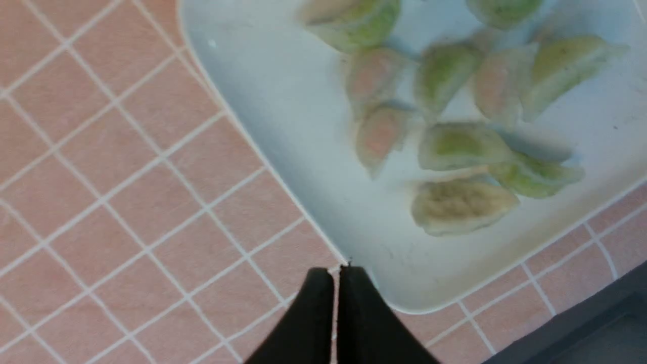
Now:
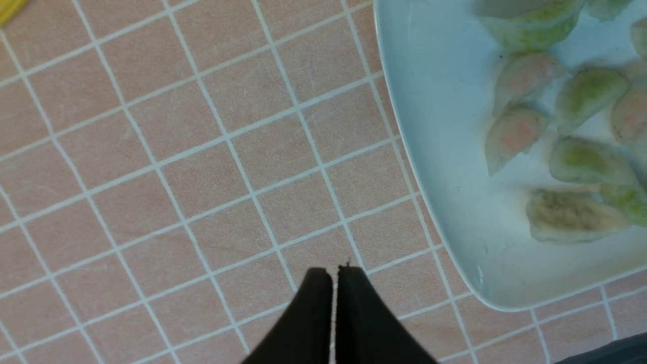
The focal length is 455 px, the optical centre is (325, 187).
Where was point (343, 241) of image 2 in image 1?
[252, 276]
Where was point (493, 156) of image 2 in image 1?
[365, 161]
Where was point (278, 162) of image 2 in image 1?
[159, 213]
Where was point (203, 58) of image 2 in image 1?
[54, 130]
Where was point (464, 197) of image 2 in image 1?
[352, 207]
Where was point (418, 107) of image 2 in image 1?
[279, 130]
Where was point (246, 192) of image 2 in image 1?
[140, 249]
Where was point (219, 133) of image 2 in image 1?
[94, 198]
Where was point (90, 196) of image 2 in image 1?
out of view
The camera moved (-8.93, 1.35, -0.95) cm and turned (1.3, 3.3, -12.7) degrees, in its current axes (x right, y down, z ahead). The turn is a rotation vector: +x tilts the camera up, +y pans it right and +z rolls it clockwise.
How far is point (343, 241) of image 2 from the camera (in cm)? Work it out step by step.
In image 1: (252, 276)
Lens distortion: small
Without the rotation = (252, 276) rotated by (-1.3, -3.3, 12.7) degrees = (205, 266)
Shift in x = 205 - 343 = -138 px
Pixels from centre = 205 - 325 = -120 px
Depth = (focal length * move right - pixels from centre * move ahead) / shift = (455 * (-8.93) - (-120) * (-0.95)) / (-138) = (-4063.15 - 114) / (-138) = -4177.15 / (-138) = 30.3 cm
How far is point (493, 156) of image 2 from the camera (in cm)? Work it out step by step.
In image 1: (365, 161)
Lens distortion: small
Without the rotation = (365, 161) rotated by (-1.3, -3.3, 12.7) degrees = (342, 178)
Shift in x = 342 - 493 = -151 px
Pixels from centre = 342 - 325 = 17 px
Depth = (focal length * move right - pixels from centre * move ahead) / shift = (455 * (-8.93) - 17 * (-0.95)) / (-151) = (-4063.15 - (-16.15)) / (-151) = -4047 / (-151) = 26.8 cm
